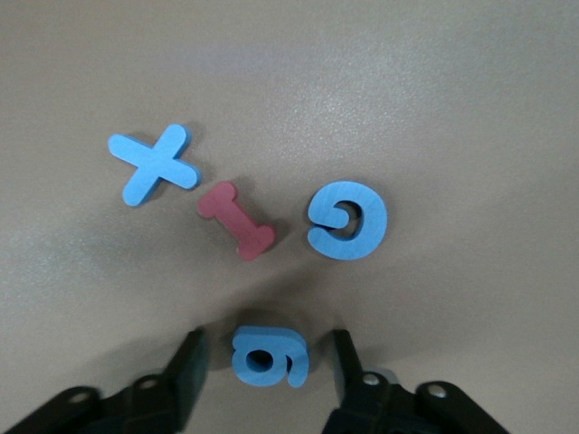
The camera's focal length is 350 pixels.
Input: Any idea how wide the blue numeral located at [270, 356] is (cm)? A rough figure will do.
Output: 3cm
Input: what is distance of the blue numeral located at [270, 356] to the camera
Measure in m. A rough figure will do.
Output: 0.15m
